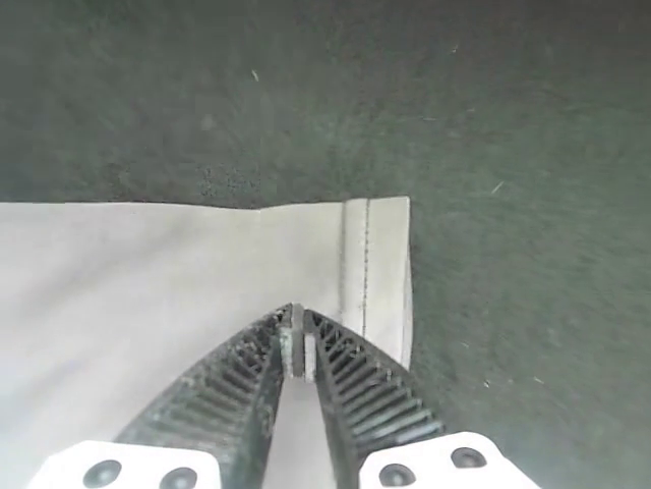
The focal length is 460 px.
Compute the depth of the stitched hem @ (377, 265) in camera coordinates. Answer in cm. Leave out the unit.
15.5
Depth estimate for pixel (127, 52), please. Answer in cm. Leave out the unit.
17.2
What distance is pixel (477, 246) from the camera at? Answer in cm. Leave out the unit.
16.5
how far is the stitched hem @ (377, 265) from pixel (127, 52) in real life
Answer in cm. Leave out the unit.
12.1
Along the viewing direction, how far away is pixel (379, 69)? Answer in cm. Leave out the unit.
16.5
